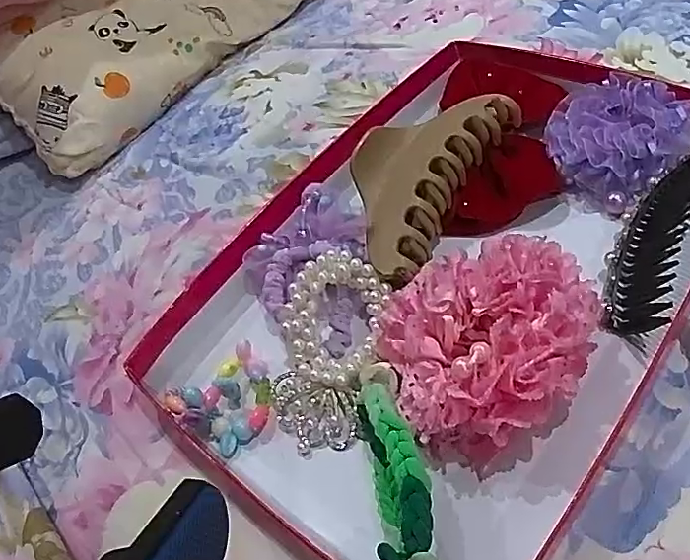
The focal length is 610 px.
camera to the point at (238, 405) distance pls 0.272 m
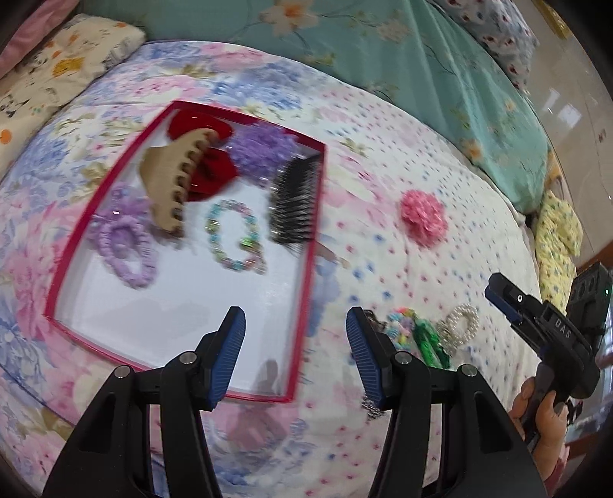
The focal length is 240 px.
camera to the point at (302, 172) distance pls 0.249 m
